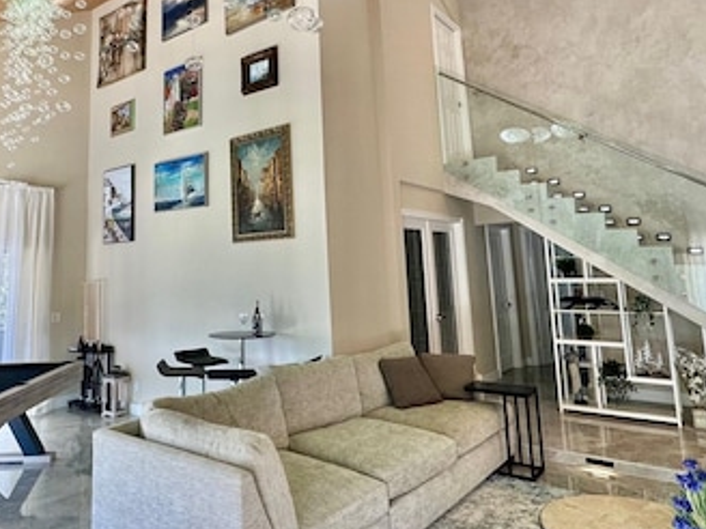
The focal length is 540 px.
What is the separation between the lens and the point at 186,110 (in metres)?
6.00

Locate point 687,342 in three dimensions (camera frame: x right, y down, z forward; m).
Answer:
(3.52, 0.75, 6.69)

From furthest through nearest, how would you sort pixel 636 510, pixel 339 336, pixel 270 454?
pixel 339 336 > pixel 636 510 > pixel 270 454

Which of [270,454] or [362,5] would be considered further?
[362,5]

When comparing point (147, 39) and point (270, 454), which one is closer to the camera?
point (270, 454)

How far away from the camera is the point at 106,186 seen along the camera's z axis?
691 cm

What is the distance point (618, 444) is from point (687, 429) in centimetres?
106

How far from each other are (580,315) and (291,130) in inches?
166

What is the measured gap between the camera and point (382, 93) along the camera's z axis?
5.48 metres

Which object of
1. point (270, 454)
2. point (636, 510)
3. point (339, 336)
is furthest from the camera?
point (339, 336)

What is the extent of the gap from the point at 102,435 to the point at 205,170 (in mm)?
3575

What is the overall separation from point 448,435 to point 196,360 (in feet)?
7.89

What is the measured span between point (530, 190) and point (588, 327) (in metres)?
1.86

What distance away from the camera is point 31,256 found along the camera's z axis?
253 inches

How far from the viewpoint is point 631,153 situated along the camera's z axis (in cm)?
602

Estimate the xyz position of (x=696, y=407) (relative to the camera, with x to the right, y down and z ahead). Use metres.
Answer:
(3.39, 1.35, 6.40)

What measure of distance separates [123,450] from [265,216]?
9.64 ft

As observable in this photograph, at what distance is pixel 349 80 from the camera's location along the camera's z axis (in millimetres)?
5153

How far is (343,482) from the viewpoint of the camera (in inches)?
125

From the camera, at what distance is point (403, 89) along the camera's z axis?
5.99 metres

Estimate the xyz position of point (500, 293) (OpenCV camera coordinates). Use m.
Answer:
(1.95, 0.31, 8.08)

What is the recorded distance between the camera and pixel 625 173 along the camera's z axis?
19.9 ft
